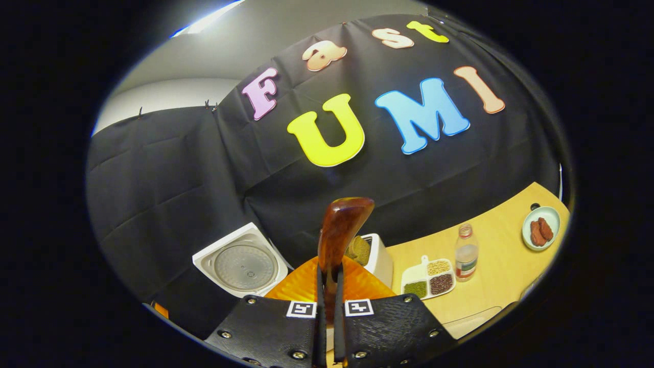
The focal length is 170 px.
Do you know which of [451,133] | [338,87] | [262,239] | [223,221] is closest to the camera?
[262,239]

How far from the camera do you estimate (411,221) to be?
27.68 inches

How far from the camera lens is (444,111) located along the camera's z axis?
49.7cm

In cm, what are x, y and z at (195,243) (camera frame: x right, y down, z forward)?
(-83.1, 40.3, 71.5)

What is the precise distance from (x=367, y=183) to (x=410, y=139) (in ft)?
0.982

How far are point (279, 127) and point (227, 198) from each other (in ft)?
2.374

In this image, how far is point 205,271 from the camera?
0.316m

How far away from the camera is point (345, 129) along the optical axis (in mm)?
682

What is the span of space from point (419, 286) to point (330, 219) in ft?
1.631

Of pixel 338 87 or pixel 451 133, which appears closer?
pixel 451 133

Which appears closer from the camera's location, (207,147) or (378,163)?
(378,163)

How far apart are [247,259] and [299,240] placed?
0.609 m

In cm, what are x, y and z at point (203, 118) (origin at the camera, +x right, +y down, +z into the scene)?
(-121.2, -74.7, 110.9)

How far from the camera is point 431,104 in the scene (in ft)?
1.682

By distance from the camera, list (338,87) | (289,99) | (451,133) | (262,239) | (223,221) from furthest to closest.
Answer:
(223,221) > (289,99) > (338,87) > (451,133) > (262,239)

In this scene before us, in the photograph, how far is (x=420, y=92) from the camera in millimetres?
514

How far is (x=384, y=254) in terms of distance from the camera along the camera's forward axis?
0.466m

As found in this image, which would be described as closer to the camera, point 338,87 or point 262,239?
point 262,239

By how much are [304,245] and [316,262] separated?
96.5 centimetres

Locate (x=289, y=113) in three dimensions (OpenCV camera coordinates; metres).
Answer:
(-0.204, -0.440, 0.774)

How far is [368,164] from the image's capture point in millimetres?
716

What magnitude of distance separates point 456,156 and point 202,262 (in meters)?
1.015

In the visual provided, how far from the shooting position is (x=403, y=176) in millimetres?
668
